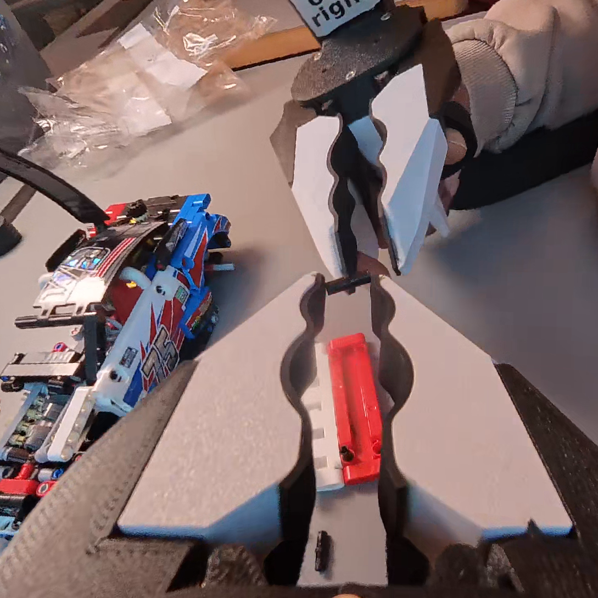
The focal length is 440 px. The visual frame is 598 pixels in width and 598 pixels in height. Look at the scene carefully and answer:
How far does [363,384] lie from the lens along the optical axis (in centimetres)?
24.2

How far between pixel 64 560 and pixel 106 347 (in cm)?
21.2

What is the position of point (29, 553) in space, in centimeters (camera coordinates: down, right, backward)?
(3.5, -3.6, -6.4)

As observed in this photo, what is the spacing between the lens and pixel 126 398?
251 millimetres

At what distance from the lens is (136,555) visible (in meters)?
0.062

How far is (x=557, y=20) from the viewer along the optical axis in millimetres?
297

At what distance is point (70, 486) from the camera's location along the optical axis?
0.072 meters

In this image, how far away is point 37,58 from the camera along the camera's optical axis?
26.37 inches

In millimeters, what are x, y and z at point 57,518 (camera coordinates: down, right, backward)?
(33, -34, -68)

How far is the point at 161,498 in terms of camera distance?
6.9cm

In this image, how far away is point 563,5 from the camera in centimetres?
30.2
